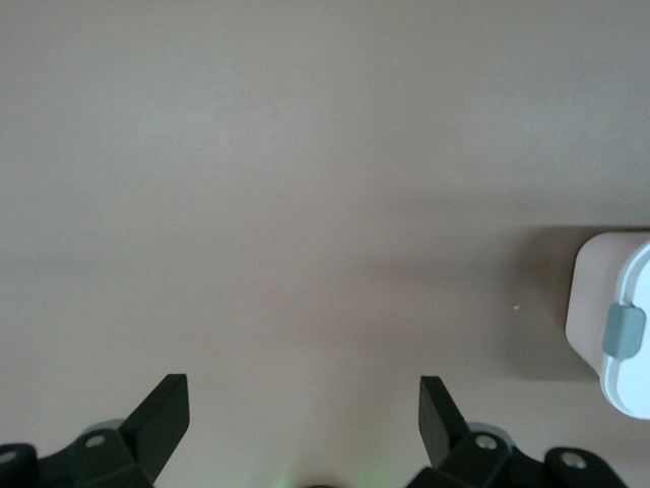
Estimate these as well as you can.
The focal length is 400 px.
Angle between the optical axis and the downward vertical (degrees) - 12°
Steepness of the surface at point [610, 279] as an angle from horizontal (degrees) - 76°
